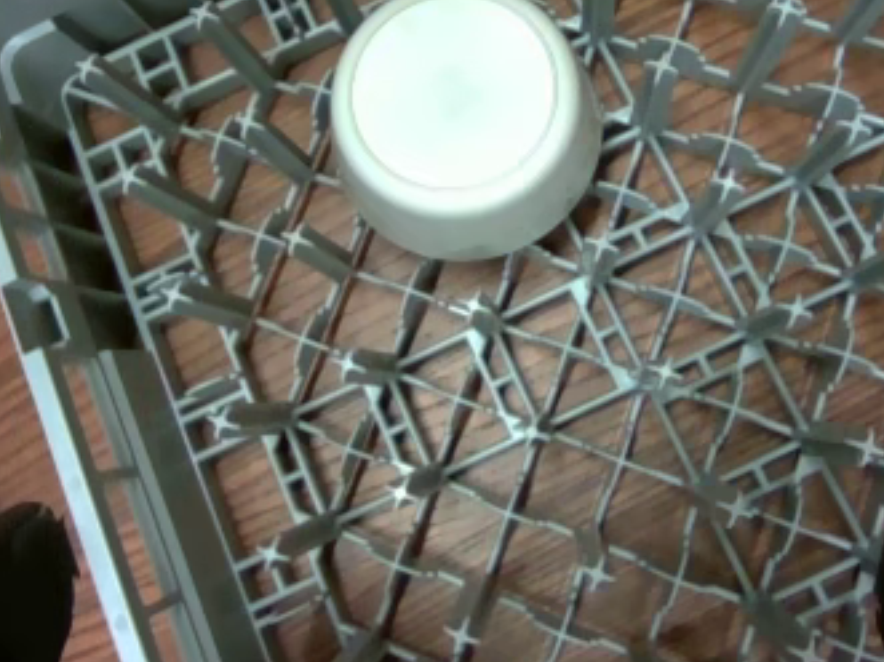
Along where the gripper points, the separation between its tips and the white bowl @ (466,110) is 9.9 inches.
Taken left-right from the claw, the white bowl @ (466,110) is located 0.2 inches to the left.
